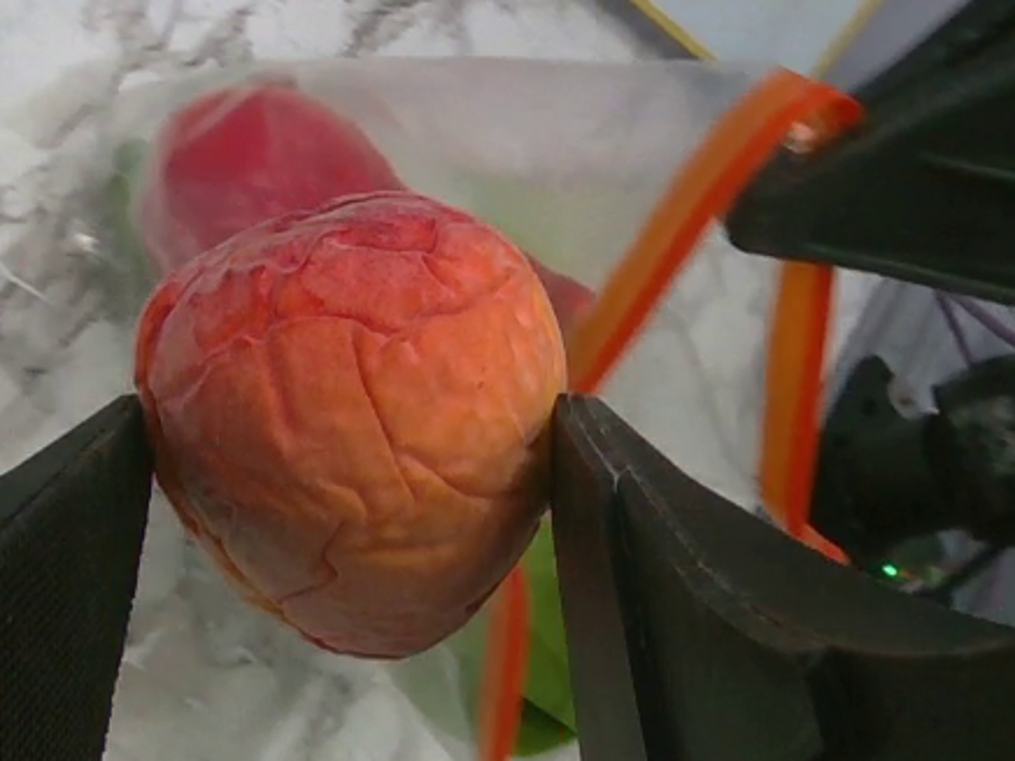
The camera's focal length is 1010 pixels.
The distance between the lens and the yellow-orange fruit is 12 cm.
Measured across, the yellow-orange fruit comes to 6 cm.
